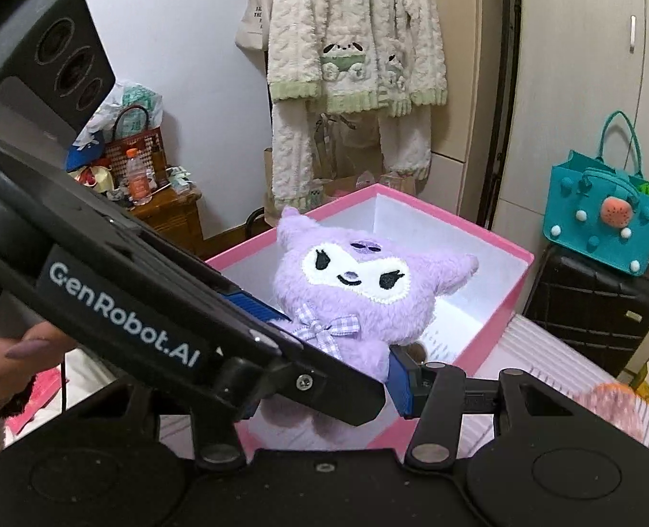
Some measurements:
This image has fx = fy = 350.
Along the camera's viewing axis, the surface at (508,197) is 0.949m out.
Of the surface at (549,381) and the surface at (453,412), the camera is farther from the surface at (549,381).
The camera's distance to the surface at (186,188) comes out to 1.029m.
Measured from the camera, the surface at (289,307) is 0.148m away.
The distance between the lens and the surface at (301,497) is 0.046m.
